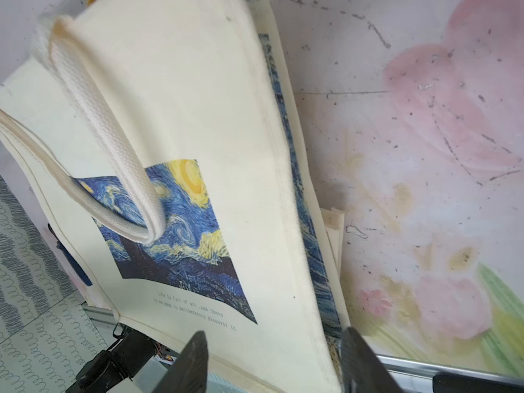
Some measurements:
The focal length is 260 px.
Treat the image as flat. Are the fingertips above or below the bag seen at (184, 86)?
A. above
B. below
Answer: B
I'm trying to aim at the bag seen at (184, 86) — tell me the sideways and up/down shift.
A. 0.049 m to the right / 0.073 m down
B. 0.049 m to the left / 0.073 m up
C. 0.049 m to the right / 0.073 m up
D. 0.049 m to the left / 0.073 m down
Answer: B
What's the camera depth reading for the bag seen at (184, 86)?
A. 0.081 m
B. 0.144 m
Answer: B
